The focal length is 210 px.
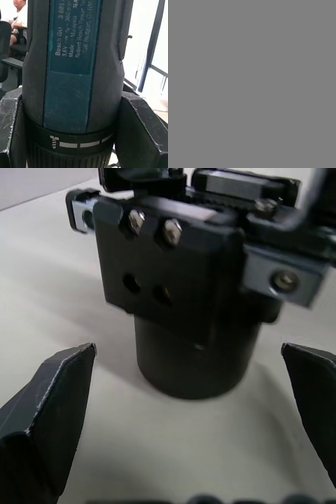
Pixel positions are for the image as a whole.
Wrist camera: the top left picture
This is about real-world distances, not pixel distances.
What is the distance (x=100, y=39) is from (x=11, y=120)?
38mm

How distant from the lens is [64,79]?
0.07m

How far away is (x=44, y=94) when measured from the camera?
6.8 cm

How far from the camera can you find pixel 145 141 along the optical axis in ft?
0.22

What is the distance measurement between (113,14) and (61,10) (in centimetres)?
1.6

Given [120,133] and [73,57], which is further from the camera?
[120,133]

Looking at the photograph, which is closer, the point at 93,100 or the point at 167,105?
the point at 93,100

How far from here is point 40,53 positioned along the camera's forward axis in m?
0.06

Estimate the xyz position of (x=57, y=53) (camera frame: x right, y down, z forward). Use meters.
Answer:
(-0.008, -0.009, 0.064)

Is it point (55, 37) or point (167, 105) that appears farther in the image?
point (167, 105)

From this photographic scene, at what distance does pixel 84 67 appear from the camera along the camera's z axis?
0.212 feet

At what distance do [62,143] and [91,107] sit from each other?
0.02 meters

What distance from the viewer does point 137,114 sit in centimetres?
7.1

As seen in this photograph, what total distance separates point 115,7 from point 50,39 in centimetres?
2.1

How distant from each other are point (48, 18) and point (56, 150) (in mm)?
46

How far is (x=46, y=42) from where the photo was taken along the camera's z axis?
63 mm

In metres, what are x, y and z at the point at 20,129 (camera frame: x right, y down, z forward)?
(-0.022, 0.016, 0.070)

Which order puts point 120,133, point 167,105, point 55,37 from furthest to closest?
point 167,105 → point 120,133 → point 55,37

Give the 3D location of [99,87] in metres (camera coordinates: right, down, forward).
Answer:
(0.005, 0.001, 0.069)

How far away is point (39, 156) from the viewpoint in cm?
8.0

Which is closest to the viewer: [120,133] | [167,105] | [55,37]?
[55,37]

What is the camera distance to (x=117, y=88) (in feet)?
0.24

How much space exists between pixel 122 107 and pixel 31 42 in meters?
0.04
